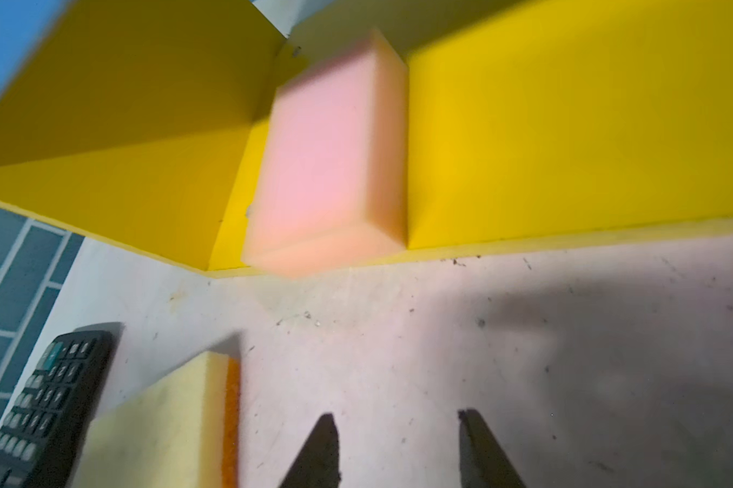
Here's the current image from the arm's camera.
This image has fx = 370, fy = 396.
(1) If a finger tracing straight across the picture must touch the pink sponge at pixel (328, 208) before the whitish sponge at pixel (158, 454), does it start from the left or right? Format: JSON
Solution: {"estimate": "right"}
(2) If the pink sponge at pixel (328, 208) had been mistakenly moved to exactly where the whitish sponge at pixel (158, 454) is, which way would it need to go back in the image, right or left? Format: JSON
Solution: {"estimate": "right"}
(3) Reading the picture as a north-up map, is the pink sponge at pixel (328, 208) further south than the whitish sponge at pixel (158, 454)? Format: JSON
Solution: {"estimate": "no"}
